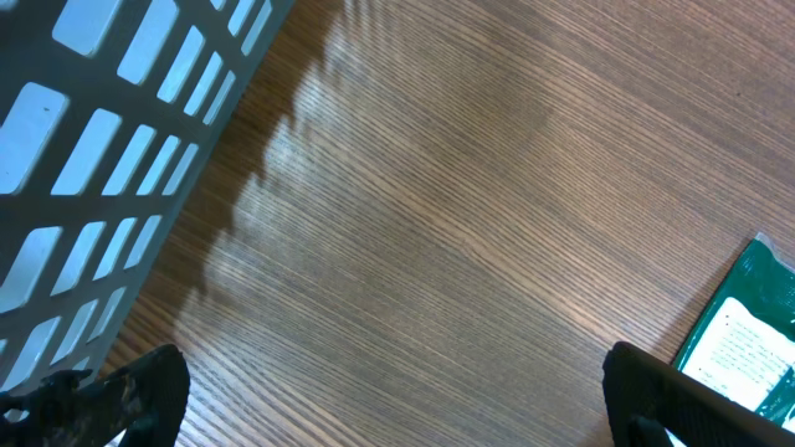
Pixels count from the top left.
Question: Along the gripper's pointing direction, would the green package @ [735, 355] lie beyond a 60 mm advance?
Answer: yes

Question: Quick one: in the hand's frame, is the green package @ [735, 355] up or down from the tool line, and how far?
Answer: down: 111 mm

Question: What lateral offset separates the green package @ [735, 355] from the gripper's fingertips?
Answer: right: 210 mm

